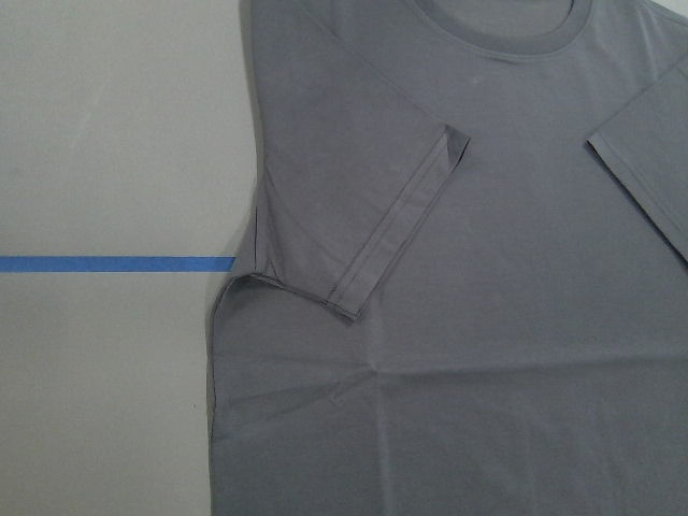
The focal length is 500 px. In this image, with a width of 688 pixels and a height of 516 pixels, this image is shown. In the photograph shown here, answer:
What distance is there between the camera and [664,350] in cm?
38.6

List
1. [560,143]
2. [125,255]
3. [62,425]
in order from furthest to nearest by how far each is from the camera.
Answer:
1. [560,143]
2. [125,255]
3. [62,425]

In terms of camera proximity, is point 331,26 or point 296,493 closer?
point 296,493

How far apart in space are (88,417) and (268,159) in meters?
0.199

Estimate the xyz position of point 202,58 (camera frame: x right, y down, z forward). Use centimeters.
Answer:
(-10.3, -14.6, 36.1)

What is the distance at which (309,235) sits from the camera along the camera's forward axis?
34.4cm

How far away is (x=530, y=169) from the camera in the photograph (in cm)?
39.9

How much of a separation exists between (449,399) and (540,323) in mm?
92

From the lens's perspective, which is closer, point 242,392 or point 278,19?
point 242,392

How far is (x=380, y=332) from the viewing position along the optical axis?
34.1 cm

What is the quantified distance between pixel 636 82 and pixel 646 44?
4.6 cm

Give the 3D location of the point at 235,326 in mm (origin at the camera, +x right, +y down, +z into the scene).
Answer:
(-70, 42, 322)

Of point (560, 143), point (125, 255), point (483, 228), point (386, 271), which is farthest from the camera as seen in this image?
point (560, 143)

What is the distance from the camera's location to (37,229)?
0.310 metres

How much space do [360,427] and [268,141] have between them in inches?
8.11

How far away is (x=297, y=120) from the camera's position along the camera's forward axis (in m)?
0.365

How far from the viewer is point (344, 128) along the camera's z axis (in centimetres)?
37.1

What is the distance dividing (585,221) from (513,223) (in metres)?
0.064

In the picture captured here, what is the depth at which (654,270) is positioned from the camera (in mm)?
402

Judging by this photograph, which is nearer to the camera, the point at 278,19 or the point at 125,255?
the point at 125,255

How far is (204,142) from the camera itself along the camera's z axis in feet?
1.138

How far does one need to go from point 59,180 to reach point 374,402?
0.249 metres

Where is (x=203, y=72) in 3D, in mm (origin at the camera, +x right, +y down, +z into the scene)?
(-101, -135, 359)
